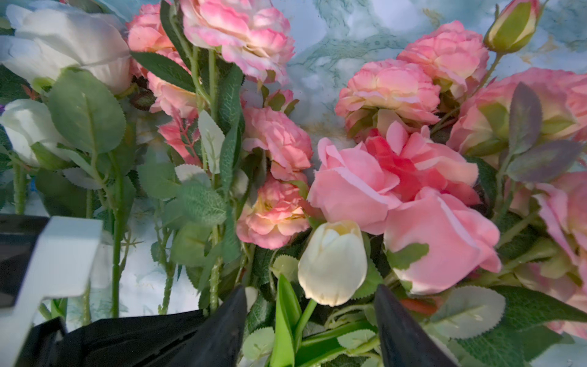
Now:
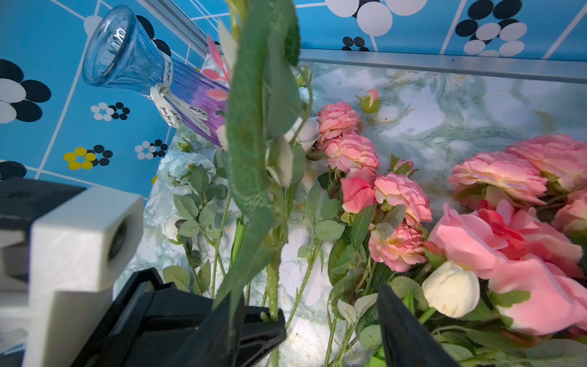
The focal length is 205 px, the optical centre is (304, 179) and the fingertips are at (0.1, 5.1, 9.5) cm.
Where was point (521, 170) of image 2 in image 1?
[411, 77]
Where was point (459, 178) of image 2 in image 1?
[345, 104]
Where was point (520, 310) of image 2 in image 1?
[418, 269]
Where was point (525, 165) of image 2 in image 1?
[416, 71]
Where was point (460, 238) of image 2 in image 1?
[339, 185]
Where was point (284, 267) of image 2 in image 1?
[145, 281]
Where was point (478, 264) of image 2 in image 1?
[365, 217]
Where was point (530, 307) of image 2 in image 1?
[429, 262]
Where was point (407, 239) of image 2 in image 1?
[279, 200]
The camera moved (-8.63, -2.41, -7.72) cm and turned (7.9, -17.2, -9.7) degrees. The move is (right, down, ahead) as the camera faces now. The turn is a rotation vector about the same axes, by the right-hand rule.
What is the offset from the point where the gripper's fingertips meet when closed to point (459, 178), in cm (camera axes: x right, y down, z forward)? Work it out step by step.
Match in image 1: (345, 104)
Lens distortion: small
With the camera's turn undone = (345, 104) rotated by (-7.9, 17.2, 9.7) degrees = (423, 142)
Parallax in x = 423 - 459 = -36 px
Pixels from centre = 423 - 304 = 119 px
Depth = (focal length * move right - pixels from centre * move ahead) / parallax = (205 * (-8.63) - 119 * (-7.72)) / (-36) = (-1769.15 - (-918.68)) / (-36) = -850.47 / (-36) = 23.6 cm
Right of the camera = (x - centre x) * depth / focal length = (459 - 304) * 23.6 / 205 = 17.8 cm
Down from the camera = (y - centre y) * depth / focal length = (178 - 179) * 23.6 / 205 = -0.1 cm
From the fingertips = (right, down, depth) - fingertips = (17.8, -0.1, 23.6) - (0.1, 5.1, 9.5) = (17.7, -5.2, 14.1) cm
Would closing now pinch that exact spot? no
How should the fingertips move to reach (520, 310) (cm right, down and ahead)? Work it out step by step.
Match in image 1: (418, 269)
Lens distortion: small
With the camera's turn undone = (418, 269) rotated by (-7.9, 17.2, 9.7) degrees = (508, 367)
Parallax in y = 367 - 310 = 57 px
Pixels from centre = 367 - 179 = 188 px
Depth = (focal length * move down - pixels from centre * move ahead) / parallax = (205 * (-2.41) - 188 * (-7.72)) / 57 = (-494.05 - (-1451.36)) / 57 = 957.31 / 57 = 16.8 cm
Right of the camera: about 17.7 cm
Down from the camera: about 10.1 cm
From the fingertips = (right, down, depth) - fingertips = (17.7, 10.1, 16.8) - (0.1, 5.1, 9.5) = (17.6, 5.0, 7.3) cm
Would closing now pinch that exact spot? no
